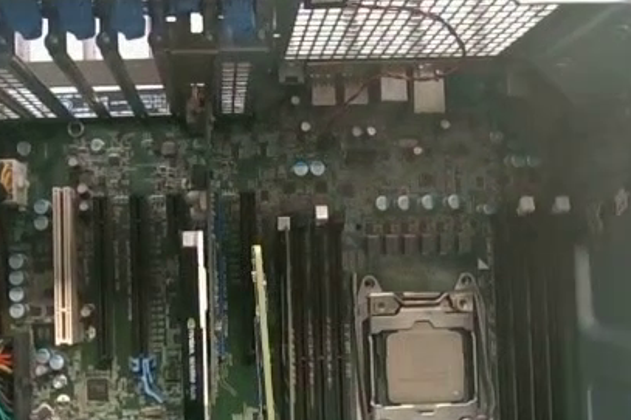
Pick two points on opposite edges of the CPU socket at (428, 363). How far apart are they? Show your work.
True size ≈ 7.1 cm
Opposite edges: (360, 367), (484, 361)
Apparent size = √((484 - 360)² + (367 - 361)²) = 124 px
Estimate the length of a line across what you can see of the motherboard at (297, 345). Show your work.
True size ≈ 26.1 cm
Opposite edges: (32, 364), (496, 331)
Apparent size = √((496 - 32)² + (364 - 331)²) = 465 px
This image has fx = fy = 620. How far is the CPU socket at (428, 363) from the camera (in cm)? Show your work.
Distance = focal length × true size / apparent size = 620 × 7.1 / 124 = 35.5 cm
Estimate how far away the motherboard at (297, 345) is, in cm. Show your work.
Distance = focal length × true size / apparent size = 620 × 26.1 / 465 = 34.8 cm
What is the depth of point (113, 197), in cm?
34.8
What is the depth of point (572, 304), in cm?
35.1
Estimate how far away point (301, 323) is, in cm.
34.4
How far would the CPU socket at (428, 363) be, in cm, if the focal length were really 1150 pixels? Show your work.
Distance = focal length × true size / apparent size = 1150 × 7.1 / 124 = 65.8 cm
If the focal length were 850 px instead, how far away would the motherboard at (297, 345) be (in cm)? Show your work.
Distance = focal length × true size / apparent size = 850 × 26.1 / 465 = 47.7 cm
